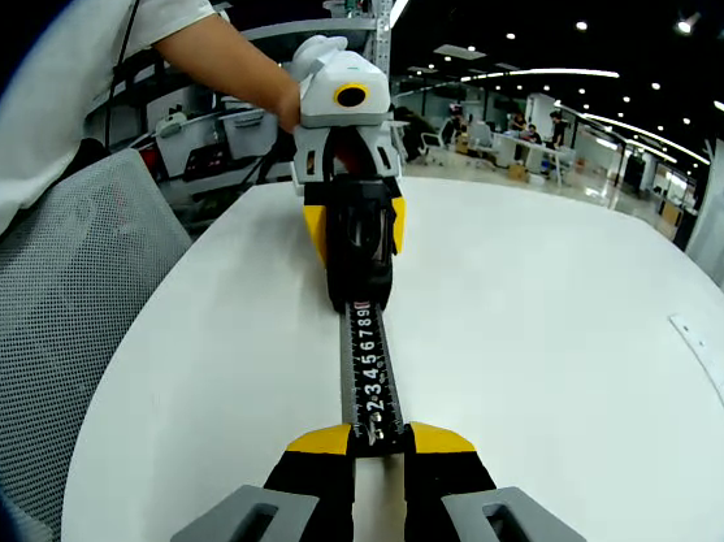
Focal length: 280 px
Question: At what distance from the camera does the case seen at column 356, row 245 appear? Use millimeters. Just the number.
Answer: 191

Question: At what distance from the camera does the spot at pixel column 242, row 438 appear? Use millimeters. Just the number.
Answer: 121

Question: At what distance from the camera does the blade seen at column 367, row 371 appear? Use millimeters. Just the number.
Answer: 145

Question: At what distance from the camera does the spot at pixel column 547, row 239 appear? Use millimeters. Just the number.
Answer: 334

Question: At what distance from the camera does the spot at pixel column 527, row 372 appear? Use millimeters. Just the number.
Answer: 154

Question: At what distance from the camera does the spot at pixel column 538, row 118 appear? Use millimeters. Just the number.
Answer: 4041

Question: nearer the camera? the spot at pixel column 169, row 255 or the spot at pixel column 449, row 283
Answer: spot at pixel column 449, row 283

